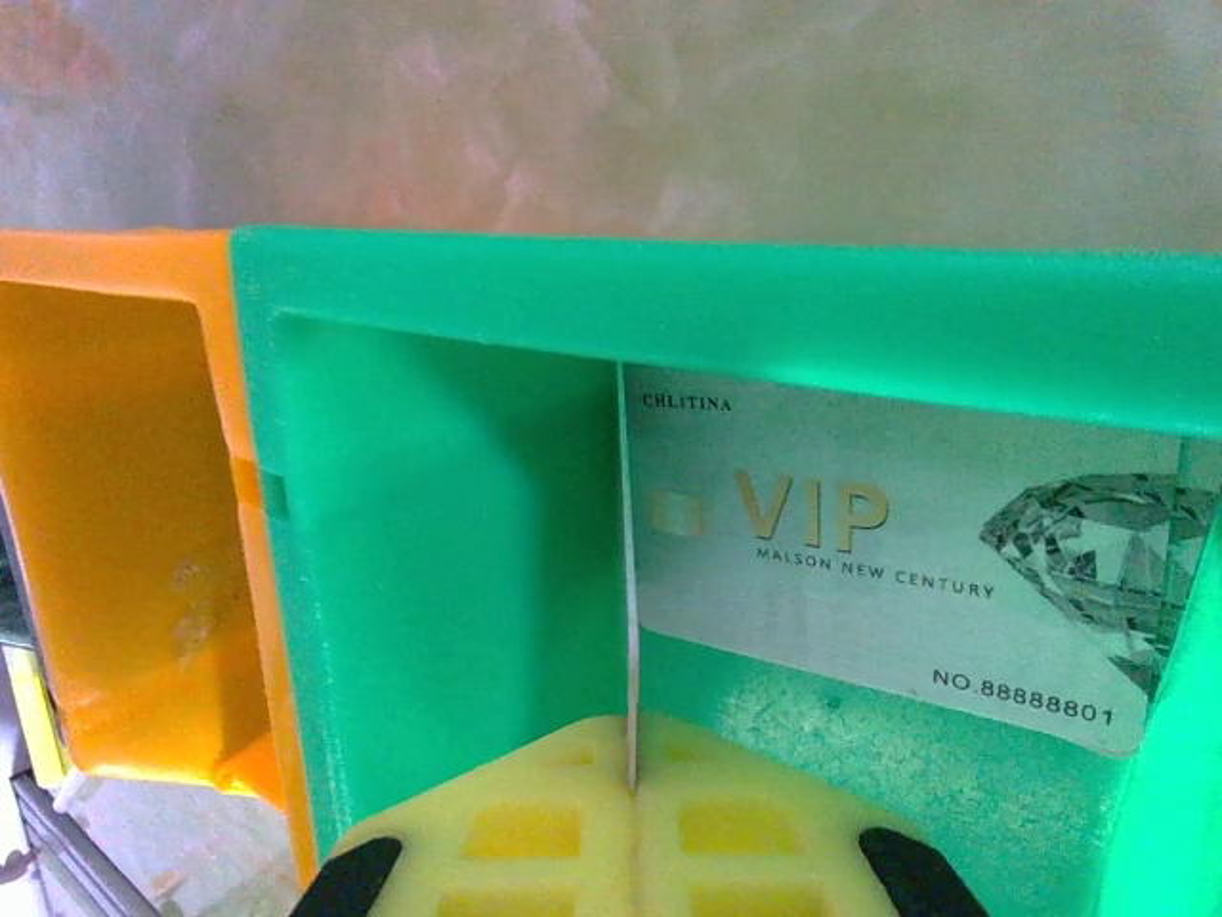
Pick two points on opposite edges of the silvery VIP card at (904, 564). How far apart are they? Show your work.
Actual size ~ 8.5 cm
Endpoints: (635, 529), (1182, 601)
Size in the image = sqrt((1182 - 635)**2 + (601 - 529)**2) = 552 px
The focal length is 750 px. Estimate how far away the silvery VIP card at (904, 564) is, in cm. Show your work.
Depth = focal length * actual size / size in the image = 750 * 8.5 / 552 = 11.5 cm
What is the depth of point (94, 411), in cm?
18.2
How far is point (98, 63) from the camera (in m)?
0.257
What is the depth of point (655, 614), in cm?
14.8
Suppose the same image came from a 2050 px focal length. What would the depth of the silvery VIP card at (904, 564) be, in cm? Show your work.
Depth = focal length * actual size / size in the image = 2050 * 8.5 / 552 = 31.6 cm
